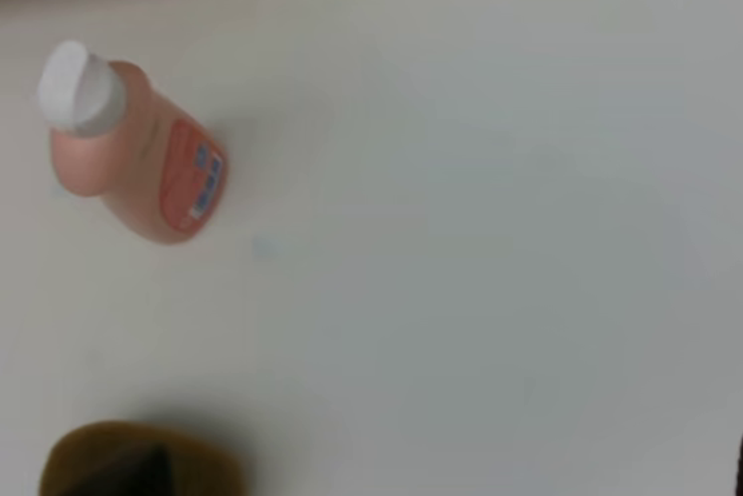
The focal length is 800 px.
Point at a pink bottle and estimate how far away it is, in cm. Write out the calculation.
Position in the image: (126, 147)
Endpoints: (93, 196), (156, 92)
Apparent size = √((156 - 93)² + (196 - 92)²) = 122 px
Actual size ≈ 4.5 cm
Distance = focal length × actual size / apparent size = 800 × 4.5 / 122 = 29.5 cm
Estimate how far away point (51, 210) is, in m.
0.379
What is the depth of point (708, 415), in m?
0.338
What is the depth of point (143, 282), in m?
0.367
